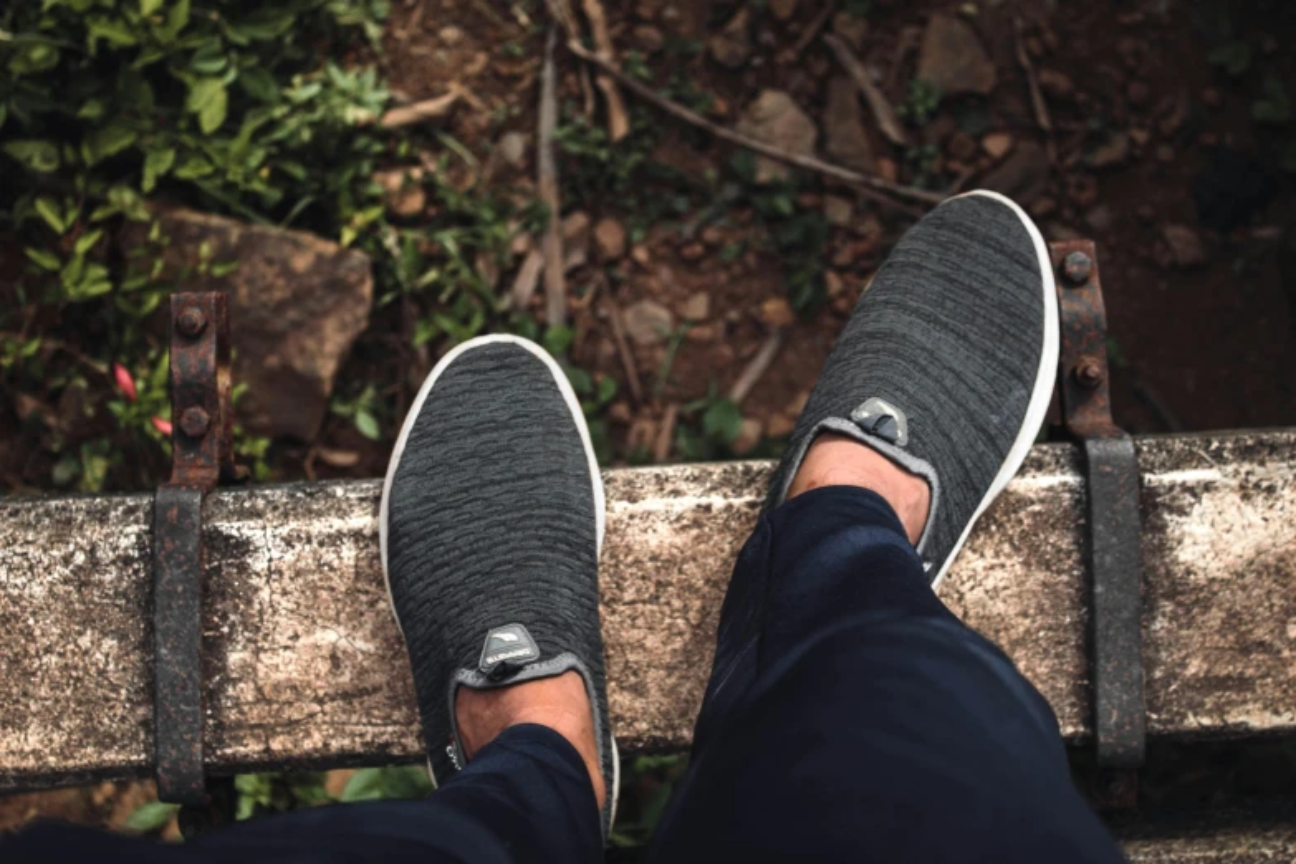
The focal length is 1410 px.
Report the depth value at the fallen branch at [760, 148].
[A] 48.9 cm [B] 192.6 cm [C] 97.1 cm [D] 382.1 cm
[C]
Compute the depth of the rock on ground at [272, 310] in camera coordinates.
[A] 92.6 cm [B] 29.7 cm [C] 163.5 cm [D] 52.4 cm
[A]
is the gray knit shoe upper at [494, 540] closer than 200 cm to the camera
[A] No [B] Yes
[B]
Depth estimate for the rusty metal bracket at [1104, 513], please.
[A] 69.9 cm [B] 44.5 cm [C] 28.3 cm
[A]
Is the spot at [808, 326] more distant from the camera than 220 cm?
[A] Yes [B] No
[B]
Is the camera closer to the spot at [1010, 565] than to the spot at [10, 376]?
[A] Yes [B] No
[A]
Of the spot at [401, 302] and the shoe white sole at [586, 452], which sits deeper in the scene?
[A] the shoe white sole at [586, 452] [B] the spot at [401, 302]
[B]
